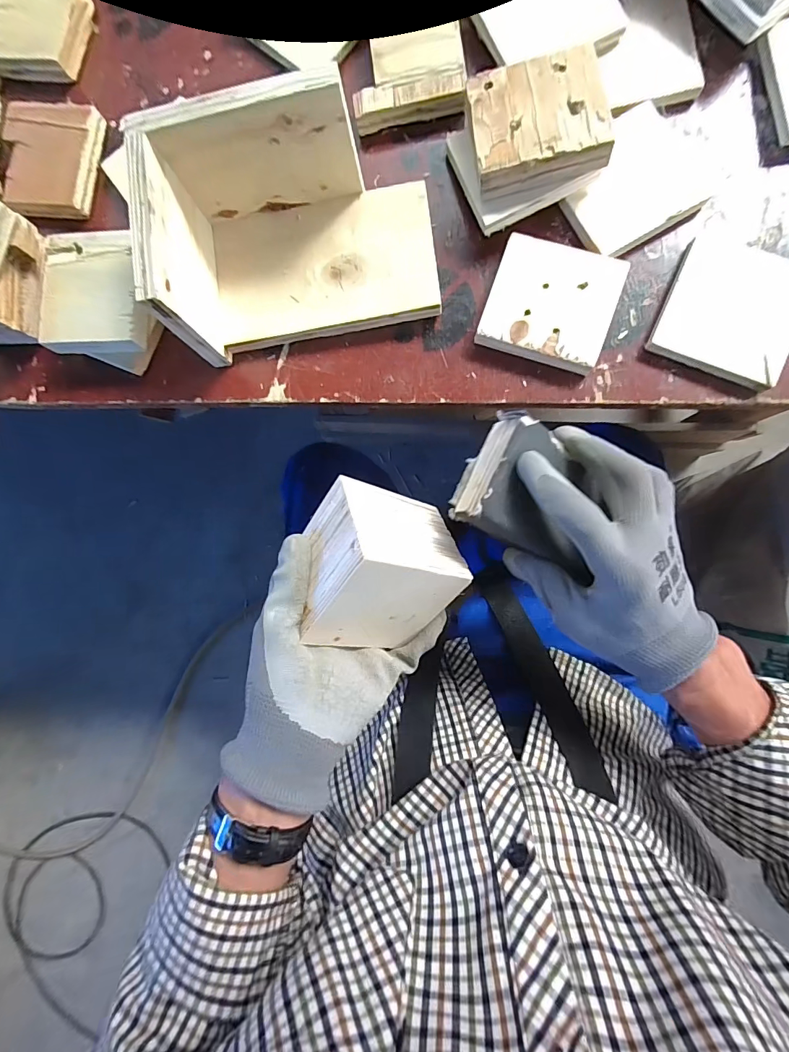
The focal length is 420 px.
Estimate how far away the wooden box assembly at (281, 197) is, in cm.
30.1
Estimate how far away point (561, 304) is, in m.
0.31
